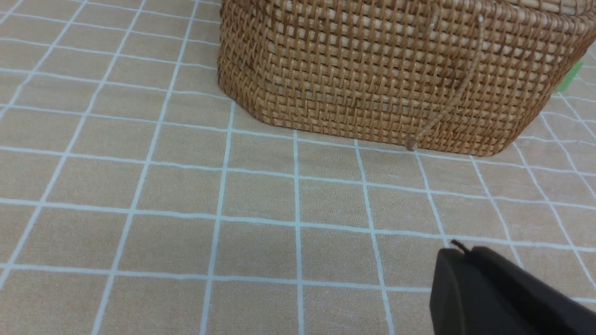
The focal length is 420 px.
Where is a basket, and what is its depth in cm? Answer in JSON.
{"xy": [372, 70], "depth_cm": 27.9}
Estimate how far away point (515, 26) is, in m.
0.26
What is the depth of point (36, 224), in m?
0.23
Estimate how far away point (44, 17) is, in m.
0.38
